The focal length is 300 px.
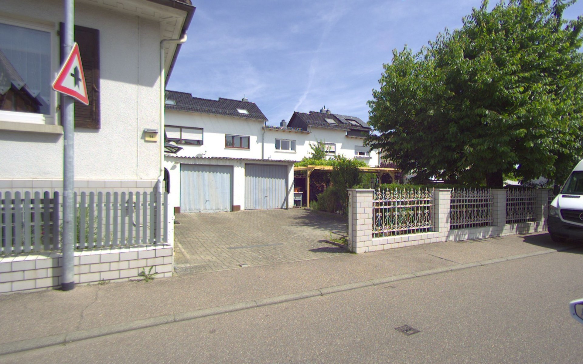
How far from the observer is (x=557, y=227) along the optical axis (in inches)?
325

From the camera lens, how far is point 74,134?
5.14 m

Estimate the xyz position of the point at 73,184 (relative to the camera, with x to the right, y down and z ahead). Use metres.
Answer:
(-3.71, 0.00, 5.05)

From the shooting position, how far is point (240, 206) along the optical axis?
48.8ft

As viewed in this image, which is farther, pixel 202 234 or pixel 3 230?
pixel 202 234

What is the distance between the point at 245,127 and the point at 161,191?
82.3 feet

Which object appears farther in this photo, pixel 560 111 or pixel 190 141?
pixel 190 141

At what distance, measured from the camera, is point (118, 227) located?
4532 millimetres

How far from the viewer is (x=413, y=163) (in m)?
13.1

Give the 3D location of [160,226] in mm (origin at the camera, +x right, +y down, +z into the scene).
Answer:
(-2534, 777, 5670)

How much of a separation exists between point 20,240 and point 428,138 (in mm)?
10444

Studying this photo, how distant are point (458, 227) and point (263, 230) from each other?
5.82 metres

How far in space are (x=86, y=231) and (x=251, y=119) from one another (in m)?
25.5

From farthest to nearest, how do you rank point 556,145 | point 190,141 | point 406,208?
point 190,141
point 556,145
point 406,208

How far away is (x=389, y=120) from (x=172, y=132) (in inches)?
826

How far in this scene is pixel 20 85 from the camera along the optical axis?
495 centimetres

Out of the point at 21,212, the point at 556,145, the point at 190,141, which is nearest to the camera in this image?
the point at 21,212

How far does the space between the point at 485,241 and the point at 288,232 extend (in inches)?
216

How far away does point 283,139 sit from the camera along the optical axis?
34.6 metres

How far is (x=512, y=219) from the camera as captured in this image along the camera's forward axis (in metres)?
11.5

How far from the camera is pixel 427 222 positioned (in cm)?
819

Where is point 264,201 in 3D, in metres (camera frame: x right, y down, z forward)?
(-1.55, 0.86, 15.60)

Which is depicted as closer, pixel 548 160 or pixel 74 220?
pixel 74 220
